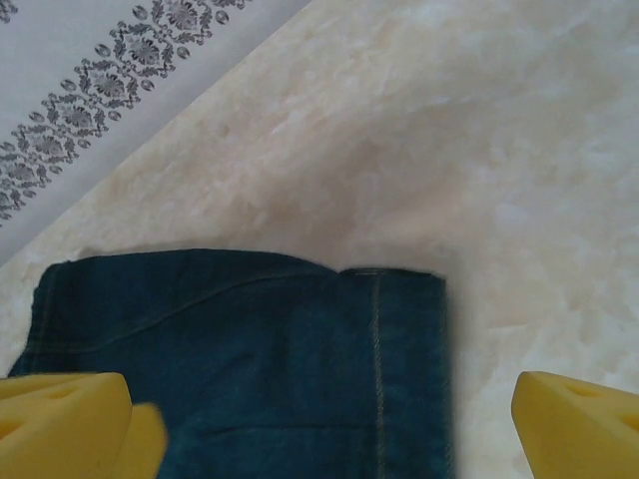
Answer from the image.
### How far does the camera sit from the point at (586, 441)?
Roughly 2.8in.

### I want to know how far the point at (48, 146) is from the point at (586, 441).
Around 23.0in, point to point.

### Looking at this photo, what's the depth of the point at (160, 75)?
I'd say 17.7in.

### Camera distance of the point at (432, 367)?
It's about 8.8in away.

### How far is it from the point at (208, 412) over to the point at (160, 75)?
Approximately 14.8in.

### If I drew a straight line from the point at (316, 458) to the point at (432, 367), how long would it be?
Around 3.6in.

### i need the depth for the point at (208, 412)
10.9in from the camera.

